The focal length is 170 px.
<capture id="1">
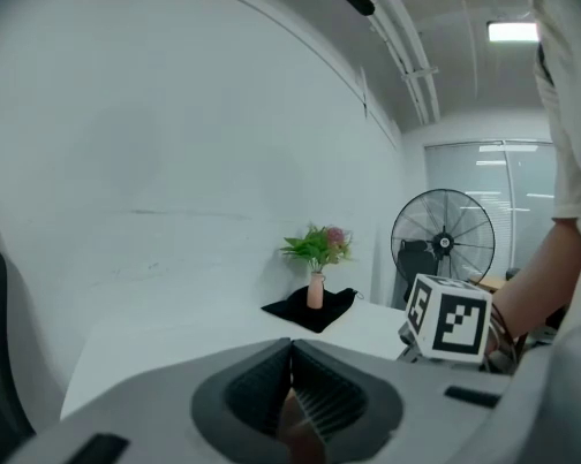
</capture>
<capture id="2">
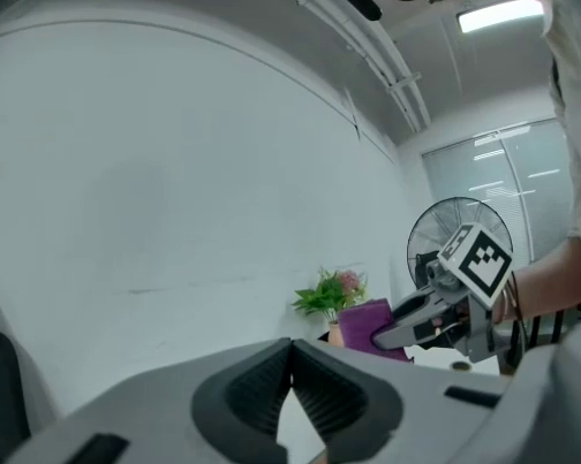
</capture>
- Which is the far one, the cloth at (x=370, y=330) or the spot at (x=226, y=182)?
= spot at (x=226, y=182)
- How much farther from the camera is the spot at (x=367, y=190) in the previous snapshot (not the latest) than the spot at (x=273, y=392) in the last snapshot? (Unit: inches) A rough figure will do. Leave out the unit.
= 44
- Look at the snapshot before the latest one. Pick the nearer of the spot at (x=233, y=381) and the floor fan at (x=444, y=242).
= spot at (x=233, y=381)
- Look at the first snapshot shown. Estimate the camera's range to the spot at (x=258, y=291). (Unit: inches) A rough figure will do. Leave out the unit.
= 22
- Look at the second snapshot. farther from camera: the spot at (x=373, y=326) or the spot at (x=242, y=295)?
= spot at (x=242, y=295)
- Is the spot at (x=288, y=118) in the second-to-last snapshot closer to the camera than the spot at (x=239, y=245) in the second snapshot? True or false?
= false
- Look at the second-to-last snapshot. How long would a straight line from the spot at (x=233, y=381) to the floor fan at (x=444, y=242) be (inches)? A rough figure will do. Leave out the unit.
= 59
